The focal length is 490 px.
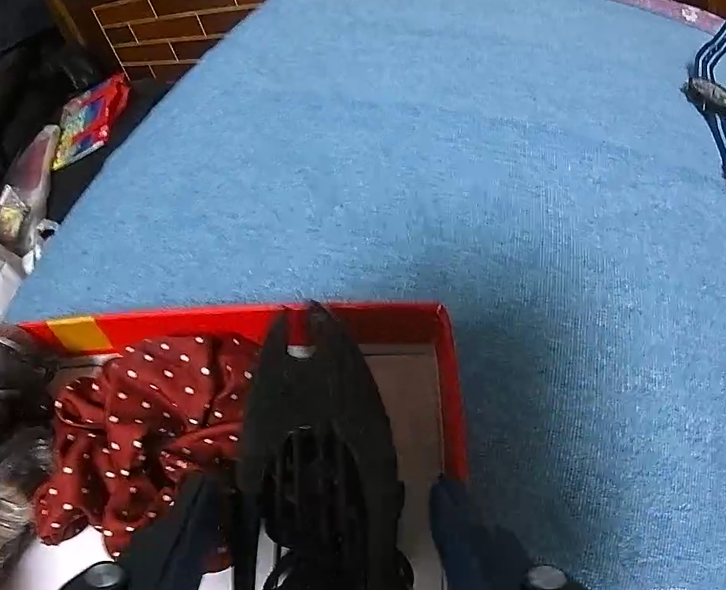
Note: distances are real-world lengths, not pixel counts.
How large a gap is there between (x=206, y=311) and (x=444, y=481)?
0.301 ft

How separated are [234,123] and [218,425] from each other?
8.36 inches

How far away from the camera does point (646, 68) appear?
28.2cm

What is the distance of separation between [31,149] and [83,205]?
0.680 metres

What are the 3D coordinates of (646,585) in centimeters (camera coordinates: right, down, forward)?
(9.5, 8.8, 11.5)

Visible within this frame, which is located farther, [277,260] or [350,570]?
[277,260]

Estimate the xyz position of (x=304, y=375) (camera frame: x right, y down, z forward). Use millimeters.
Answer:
(-16, 22, 128)

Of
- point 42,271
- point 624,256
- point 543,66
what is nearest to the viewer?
point 624,256

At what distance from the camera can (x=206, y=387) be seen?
13.4 centimetres

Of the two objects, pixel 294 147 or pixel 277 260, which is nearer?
pixel 277 260

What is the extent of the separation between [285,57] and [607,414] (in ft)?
1.038

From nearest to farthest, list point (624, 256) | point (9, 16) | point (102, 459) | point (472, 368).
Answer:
point (102, 459) → point (472, 368) → point (624, 256) → point (9, 16)

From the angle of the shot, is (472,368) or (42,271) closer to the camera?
(472,368)

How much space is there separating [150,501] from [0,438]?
0.194 feet

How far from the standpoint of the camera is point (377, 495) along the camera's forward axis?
0.354 feet

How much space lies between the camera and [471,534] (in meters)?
0.087

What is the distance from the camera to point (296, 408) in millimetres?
123

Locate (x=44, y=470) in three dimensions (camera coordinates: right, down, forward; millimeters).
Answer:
(-103, 54, 124)

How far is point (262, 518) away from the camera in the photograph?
0.360 ft

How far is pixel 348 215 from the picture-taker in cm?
21.9

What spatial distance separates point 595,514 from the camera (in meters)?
0.132

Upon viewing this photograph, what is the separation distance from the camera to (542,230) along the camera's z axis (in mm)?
202

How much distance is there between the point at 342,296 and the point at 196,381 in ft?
0.248
